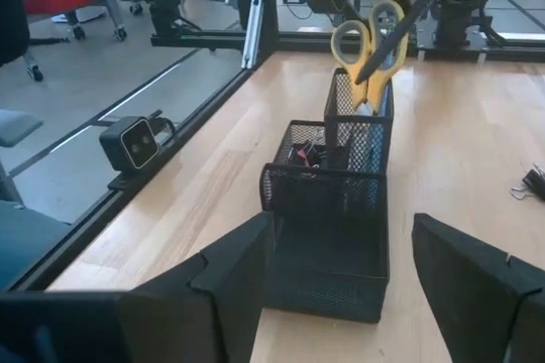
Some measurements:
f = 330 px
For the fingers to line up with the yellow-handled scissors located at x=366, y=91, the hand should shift 4 cm right.
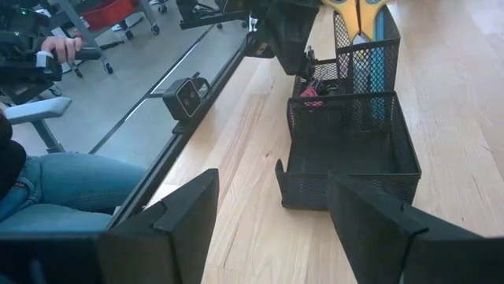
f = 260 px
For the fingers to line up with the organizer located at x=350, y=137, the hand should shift 9 cm right.
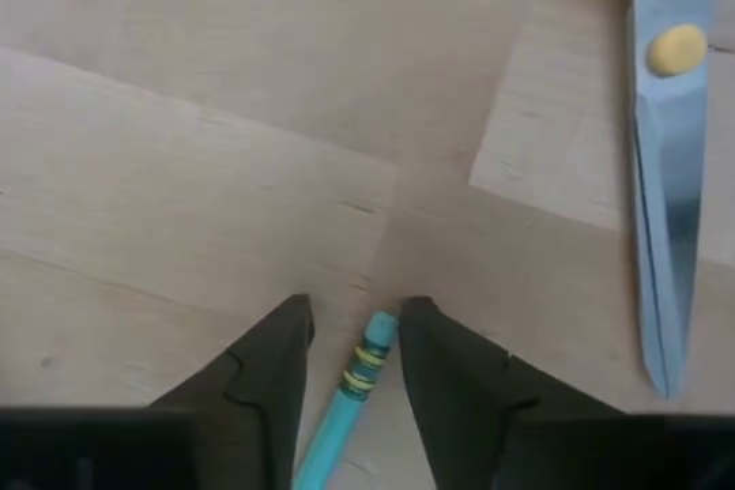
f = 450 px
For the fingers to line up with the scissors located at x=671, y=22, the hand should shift 6 cm right.
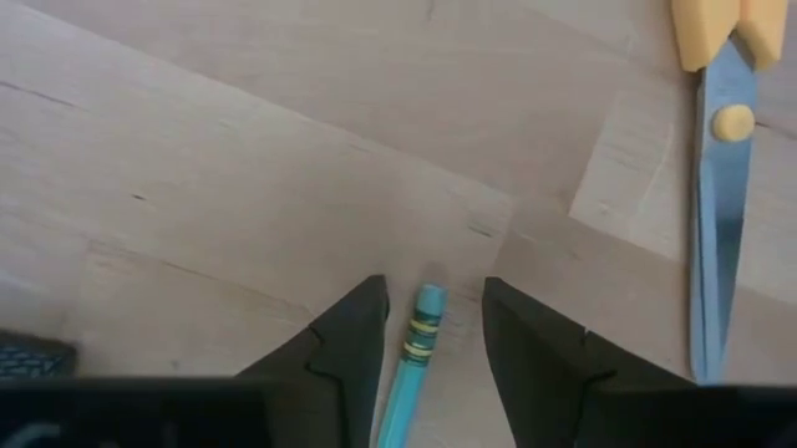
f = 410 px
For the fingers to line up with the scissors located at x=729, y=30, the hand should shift 7 cm right.
